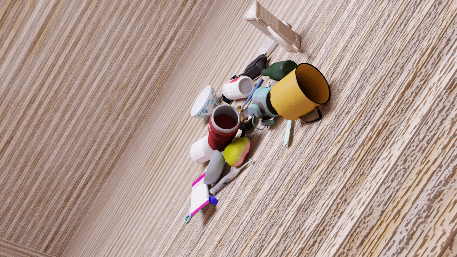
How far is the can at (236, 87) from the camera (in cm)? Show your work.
Edges: (222, 87), (254, 87)
True size ≈ 11.0 cm
Size in pixels = 254 − 222 = 32 px
Focal length ≈ 330 px
Distance from the camera = focal length × true size / size in pixels = 330 × 11.0 / 32 = 113.4 cm
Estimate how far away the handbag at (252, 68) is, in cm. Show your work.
Edges: (264, 54), (243, 76)
True size ≈ 10.3 cm
Size in pixels = √((264 − 243)² + (76 − 54)²) = 30 px
Distance from the camera = focal length × true size / size in pixels = 330 × 10.3 / 30 = 113.3 cm
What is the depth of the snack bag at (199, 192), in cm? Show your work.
Edges: (204, 172), (191, 217)
True size ≈ 13.8 cm
Size in pixels = √((204 − 191)² + (217 − 172)²) = 47 px
Distance from the camera = focal length × true size / size in pixels = 330 × 13.8 / 47 = 96.9 cm
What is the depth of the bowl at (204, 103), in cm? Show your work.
Edges: (213, 88), (191, 116)
True size ≈ 14.4 cm
Size in pixels = √((213 − 191)² + (116 − 88)²) = 36 px
Distance from the camera = focal length × true size / size in pixels = 330 × 14.4 / 36 = 132.0 cm
